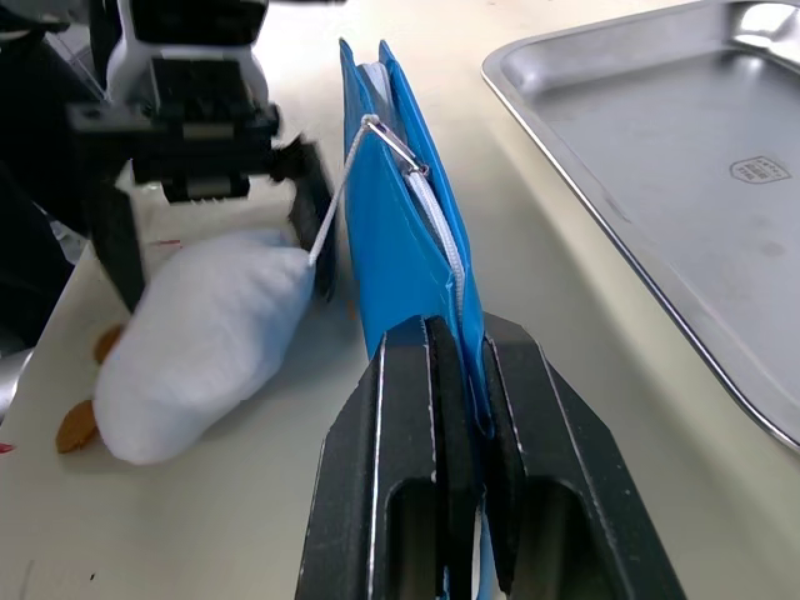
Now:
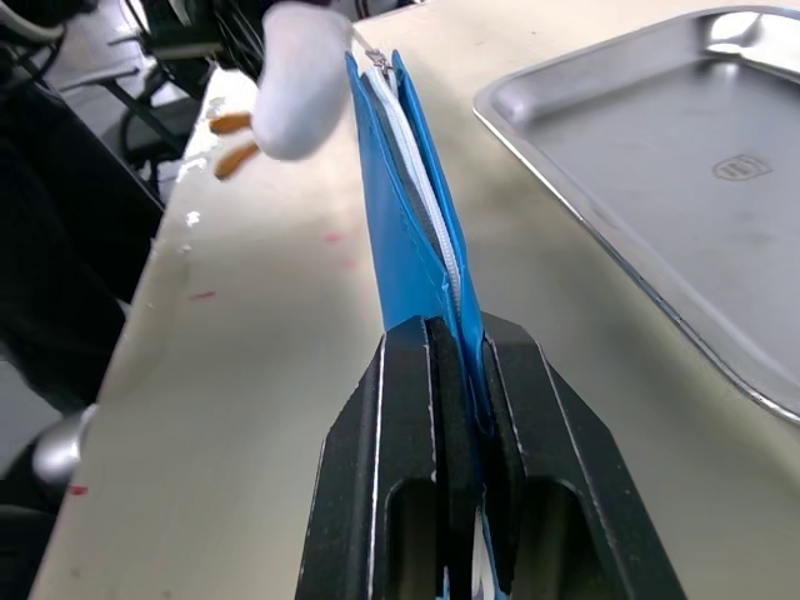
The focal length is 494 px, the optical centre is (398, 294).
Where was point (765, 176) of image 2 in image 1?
[783, 183]
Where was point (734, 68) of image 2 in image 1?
[758, 63]
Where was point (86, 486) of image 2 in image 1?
[14, 445]
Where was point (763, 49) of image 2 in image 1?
[793, 46]
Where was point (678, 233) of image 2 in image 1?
[687, 233]
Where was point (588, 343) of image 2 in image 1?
[584, 342]
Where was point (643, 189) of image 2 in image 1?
[654, 181]
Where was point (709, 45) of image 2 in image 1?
[737, 35]
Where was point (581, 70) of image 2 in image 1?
[600, 45]
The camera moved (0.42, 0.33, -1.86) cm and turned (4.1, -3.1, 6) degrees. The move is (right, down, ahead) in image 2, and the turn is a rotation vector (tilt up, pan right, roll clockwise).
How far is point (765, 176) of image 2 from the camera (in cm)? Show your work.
In image 1: (783, 183)
Lens distortion: small
Corrected for the turn = (783, 183) rotated by (-4.1, 3.1, -6) degrees = (808, 174)
Disparity in x = 808 - 765 = 43 px
Pixels from centre = 808 - 398 = 410 px
Depth = (focal length × move right - pixels from centre × move ahead) / disparity = (494 × 0.42 - 410 × (-1.86)) / 43 = (207.48 - (-762.6)) / 43 = 970.08 / 43 = 22.6 cm
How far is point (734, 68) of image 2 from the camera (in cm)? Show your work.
In image 1: (758, 63)
Lens distortion: small
Corrected for the turn = (758, 63) rotated by (-4.1, 3.1, -6) degrees = (762, 59)
Disparity in x = 762 - 734 = 28 px
Pixels from centre = 762 - 398 = 364 px
Depth = (focal length × move right - pixels from centre × move ahead) / disparity = (494 × 0.42 - 364 × (-1.86)) / 28 = (207.48 - (-677.04)) / 28 = 884.52 / 28 = 31.6 cm
